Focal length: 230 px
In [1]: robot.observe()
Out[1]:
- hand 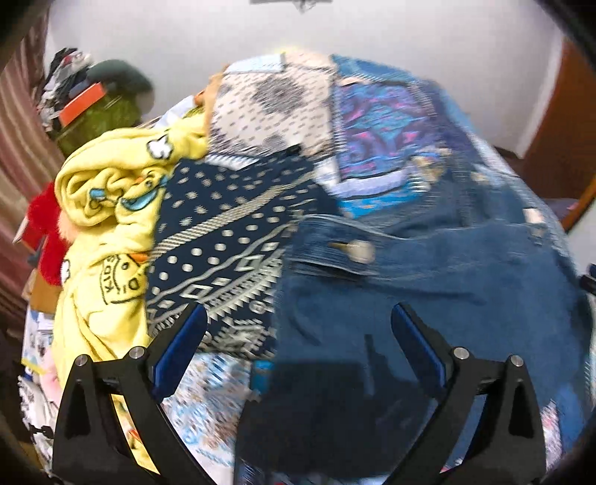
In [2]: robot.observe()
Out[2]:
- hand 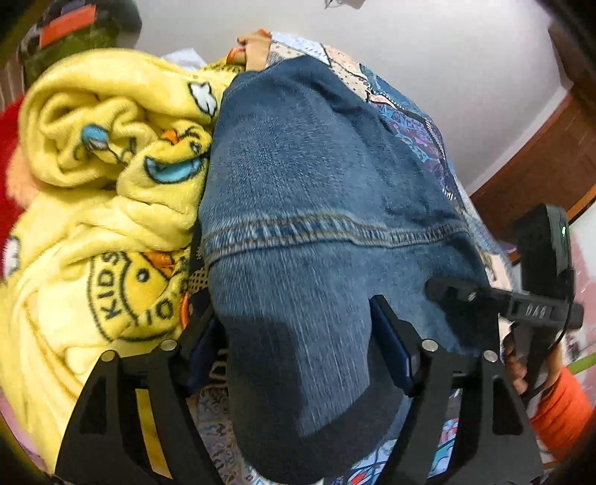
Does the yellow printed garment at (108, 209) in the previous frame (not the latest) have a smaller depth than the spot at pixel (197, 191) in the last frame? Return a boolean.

False

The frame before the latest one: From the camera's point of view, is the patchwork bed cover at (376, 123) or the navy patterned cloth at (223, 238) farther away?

patchwork bed cover

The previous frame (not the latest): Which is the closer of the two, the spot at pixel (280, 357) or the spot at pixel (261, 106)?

spot at pixel (280, 357)

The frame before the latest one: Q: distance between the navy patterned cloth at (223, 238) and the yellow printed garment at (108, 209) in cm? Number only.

19.5

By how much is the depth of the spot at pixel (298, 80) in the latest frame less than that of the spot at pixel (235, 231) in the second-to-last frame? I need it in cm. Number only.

9.6

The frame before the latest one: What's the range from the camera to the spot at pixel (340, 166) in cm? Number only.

35.9

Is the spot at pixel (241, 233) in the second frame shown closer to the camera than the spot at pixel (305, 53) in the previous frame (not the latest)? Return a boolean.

True

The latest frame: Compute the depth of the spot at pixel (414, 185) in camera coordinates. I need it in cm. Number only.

16.4

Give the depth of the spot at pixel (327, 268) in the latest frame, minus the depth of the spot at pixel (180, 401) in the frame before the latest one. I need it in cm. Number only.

-7.8

